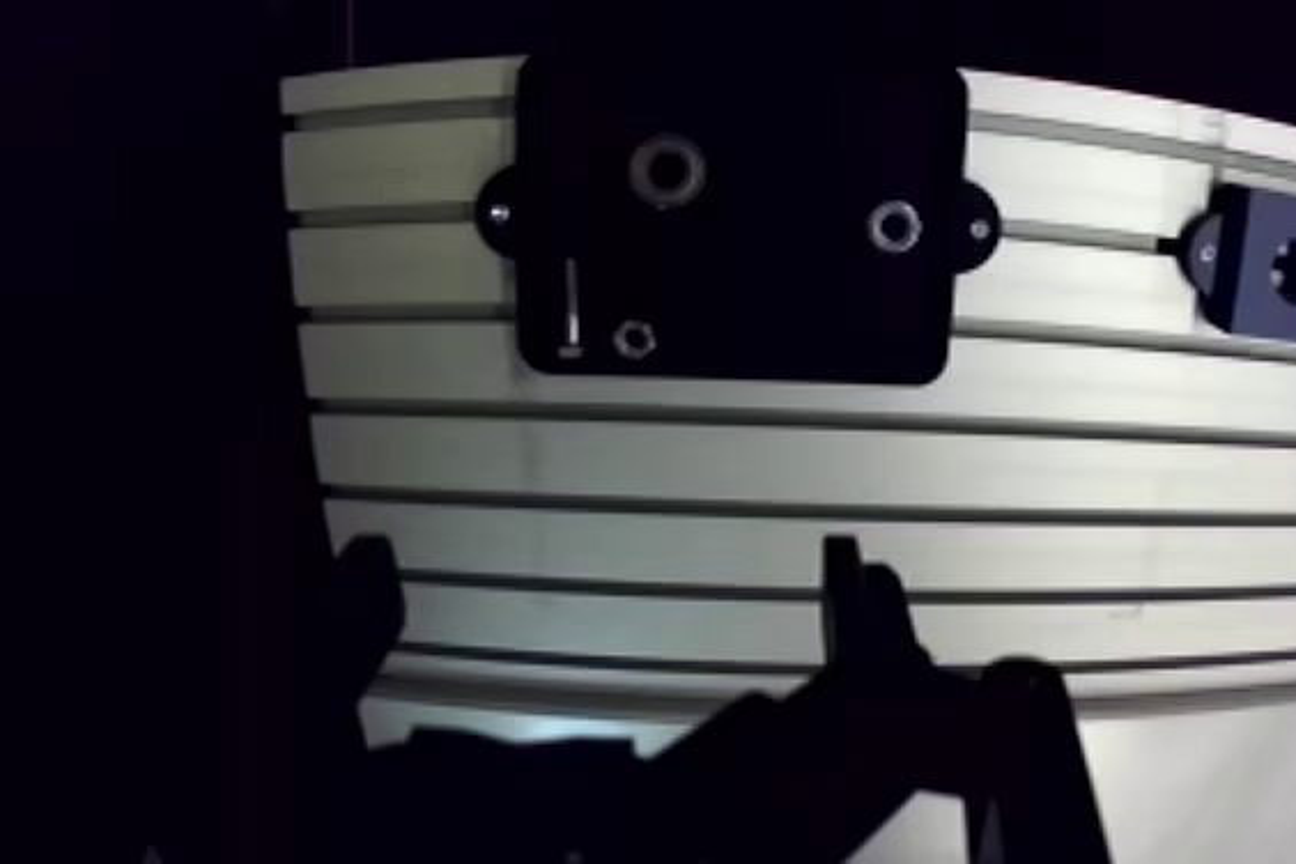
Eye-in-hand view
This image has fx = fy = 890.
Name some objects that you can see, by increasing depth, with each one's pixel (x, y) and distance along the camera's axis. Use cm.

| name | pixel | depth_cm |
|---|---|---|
| metal ring | [642, 182] | 37.4 |
| metal ring | [890, 210] | 38.7 |
| metal bolt | [635, 338] | 40.4 |

